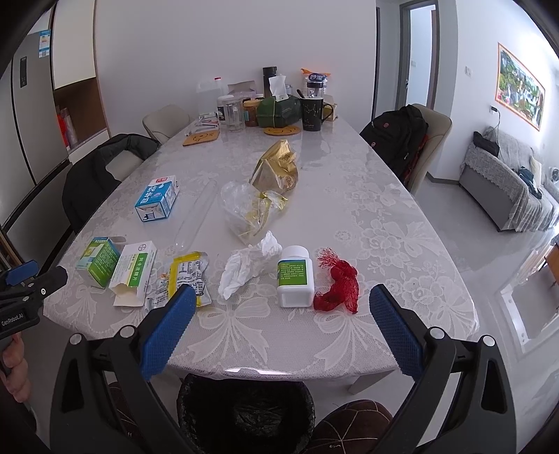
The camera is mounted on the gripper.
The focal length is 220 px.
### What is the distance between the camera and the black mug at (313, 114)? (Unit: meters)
About 0.690 meters.

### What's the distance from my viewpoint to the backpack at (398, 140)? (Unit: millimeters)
Approximately 821 millimeters.

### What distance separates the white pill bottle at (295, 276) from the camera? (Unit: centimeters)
I'd say 22.8 centimeters.

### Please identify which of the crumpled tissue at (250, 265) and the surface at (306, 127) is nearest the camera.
The crumpled tissue at (250, 265), it seems.

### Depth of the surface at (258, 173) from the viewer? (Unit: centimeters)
The surface at (258, 173) sits about 38.7 centimeters away.

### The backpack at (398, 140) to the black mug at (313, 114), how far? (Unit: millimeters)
The distance is about 436 millimeters.

